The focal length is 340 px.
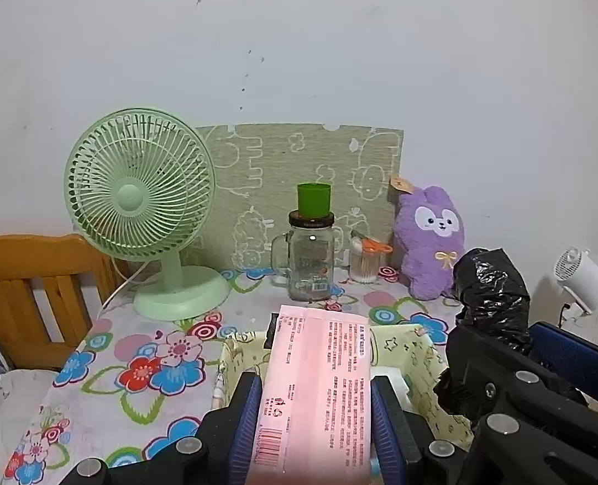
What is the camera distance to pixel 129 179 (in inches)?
14.90

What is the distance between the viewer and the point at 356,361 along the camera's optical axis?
4.64 inches

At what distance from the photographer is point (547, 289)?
0.753 metres

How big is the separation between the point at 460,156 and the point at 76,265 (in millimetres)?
821

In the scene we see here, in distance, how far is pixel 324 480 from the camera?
82 mm

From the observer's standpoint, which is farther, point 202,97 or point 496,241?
point 496,241

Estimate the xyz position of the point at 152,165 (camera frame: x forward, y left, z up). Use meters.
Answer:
(0.384, 0.178, 0.099)

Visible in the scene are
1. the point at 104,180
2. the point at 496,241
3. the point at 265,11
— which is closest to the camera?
the point at 104,180

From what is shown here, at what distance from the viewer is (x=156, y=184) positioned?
1.281 ft

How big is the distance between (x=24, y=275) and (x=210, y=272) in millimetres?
482

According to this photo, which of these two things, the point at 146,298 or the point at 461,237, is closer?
the point at 146,298

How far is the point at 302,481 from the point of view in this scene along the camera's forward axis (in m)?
0.081

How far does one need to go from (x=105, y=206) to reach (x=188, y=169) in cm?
11.9

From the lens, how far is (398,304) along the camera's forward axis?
54.5cm

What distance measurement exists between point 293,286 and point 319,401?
444 millimetres

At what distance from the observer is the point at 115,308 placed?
20.73 inches

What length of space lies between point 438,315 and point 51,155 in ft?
2.640

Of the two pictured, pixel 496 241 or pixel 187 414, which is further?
pixel 496 241

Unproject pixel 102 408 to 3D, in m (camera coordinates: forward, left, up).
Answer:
(0.315, 0.235, -0.184)

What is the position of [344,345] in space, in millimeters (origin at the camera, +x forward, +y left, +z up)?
(125, -17, -39)

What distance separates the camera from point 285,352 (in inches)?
4.75

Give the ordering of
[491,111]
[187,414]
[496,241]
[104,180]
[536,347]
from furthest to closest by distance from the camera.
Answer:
[496,241] > [491,111] > [104,180] > [187,414] > [536,347]

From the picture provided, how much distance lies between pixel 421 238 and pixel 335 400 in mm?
509
